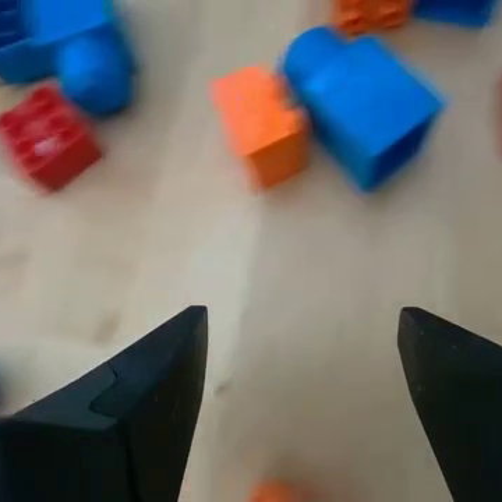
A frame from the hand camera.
Poking the blue brick at (371, 102) so it drifts toward the orange block at (265, 124): left or right side, as the camera sees it? Answer in JSON.

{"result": "right"}

If I poke the left side of the blue brick at (371, 102), as seen in the image, does it move closer to the orange block at (265, 124)? Answer in JSON.

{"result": "no"}

